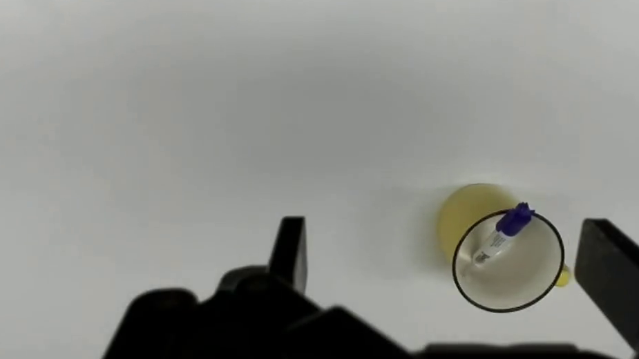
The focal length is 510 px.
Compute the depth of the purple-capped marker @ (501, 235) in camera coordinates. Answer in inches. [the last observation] The purple-capped marker @ (501, 235) appears at a camera distance of 16.5 inches.
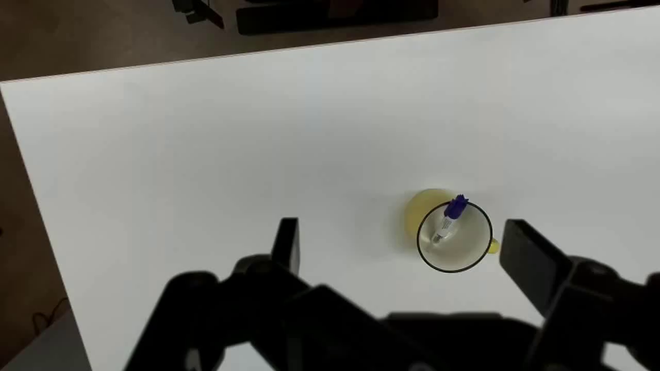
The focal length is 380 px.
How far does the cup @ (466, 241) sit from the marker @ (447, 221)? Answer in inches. The segment joining the marker @ (447, 221) and the cup @ (466, 241) has a length of 2.1 inches.
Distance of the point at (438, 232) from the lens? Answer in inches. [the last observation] The distance from the camera to the point at (438, 232) comes out to 20.5 inches.
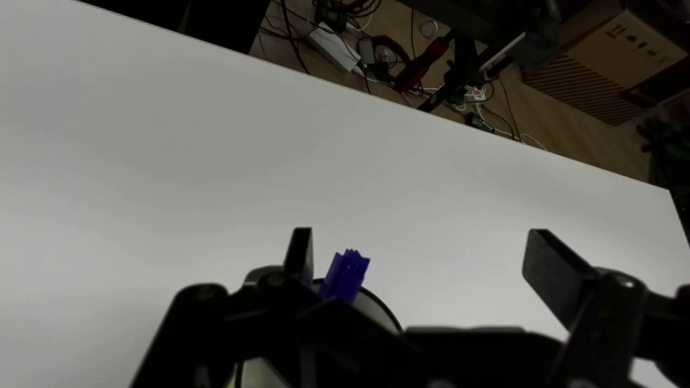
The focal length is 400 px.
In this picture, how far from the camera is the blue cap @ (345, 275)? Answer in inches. The distance between the lens and the blue cap @ (345, 275) is 7.4 inches.
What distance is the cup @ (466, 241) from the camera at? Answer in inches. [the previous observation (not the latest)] Seen from the camera, the cup @ (466, 241) lies at a depth of 19.9 inches.
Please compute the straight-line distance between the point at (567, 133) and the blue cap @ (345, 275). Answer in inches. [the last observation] The point at (567, 133) and the blue cap @ (345, 275) are 87.1 inches apart.
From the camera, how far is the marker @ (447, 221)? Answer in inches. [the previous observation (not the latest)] The marker @ (447, 221) appears at a camera distance of 18.9 inches.
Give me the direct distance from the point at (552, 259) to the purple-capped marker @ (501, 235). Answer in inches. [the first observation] The real-world distance between the point at (552, 259) and the purple-capped marker @ (501, 235) is approximately 2.1 inches.
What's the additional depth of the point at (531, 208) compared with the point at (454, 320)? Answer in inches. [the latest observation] Relative to the camera, the point at (531, 208) is deeper than the point at (454, 320) by 4.3 inches.
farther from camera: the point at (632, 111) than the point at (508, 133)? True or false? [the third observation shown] True
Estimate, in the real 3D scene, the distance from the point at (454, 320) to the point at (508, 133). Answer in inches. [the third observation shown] The distance separating the point at (454, 320) and the point at (508, 133) is roughly 64.2 inches.
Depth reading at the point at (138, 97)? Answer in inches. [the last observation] In camera coordinates, the point at (138, 97) has a depth of 11.1 inches.
